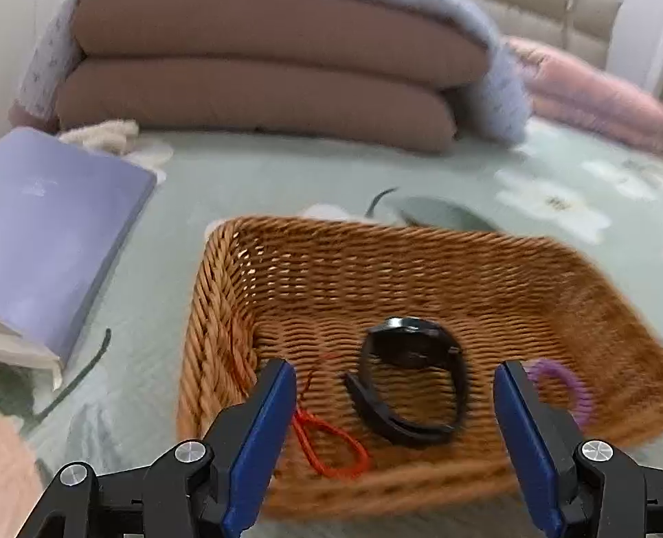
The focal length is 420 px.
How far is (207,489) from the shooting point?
0.07 meters

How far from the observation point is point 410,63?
0.56 metres

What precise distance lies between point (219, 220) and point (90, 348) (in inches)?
7.03

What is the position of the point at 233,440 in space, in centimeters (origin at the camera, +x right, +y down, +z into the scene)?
(-2.2, 3.6, 8.3)

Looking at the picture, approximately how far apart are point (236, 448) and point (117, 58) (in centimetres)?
60.1

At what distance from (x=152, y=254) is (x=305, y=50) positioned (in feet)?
1.18

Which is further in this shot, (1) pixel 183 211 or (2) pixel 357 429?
(1) pixel 183 211

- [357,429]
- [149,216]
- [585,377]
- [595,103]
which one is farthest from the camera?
[595,103]

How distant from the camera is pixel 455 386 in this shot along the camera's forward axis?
212 mm

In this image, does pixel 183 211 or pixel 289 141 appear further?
pixel 289 141

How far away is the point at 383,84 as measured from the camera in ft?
1.88

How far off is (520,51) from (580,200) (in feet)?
2.90

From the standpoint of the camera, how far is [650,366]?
21.8cm

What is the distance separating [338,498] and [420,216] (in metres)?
0.36

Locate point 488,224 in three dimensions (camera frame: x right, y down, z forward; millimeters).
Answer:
(178, -52, 461)

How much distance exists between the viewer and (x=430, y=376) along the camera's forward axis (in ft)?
0.81

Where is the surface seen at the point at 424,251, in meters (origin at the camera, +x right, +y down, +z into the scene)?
(0.065, -0.012, 0.292)

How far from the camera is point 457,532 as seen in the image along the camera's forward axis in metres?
0.18

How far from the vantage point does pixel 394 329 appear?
0.704ft

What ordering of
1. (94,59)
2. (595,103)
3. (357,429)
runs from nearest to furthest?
(357,429) < (94,59) < (595,103)

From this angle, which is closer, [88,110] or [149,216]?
[149,216]

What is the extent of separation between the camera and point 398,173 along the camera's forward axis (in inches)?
21.37

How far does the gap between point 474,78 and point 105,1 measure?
0.57m
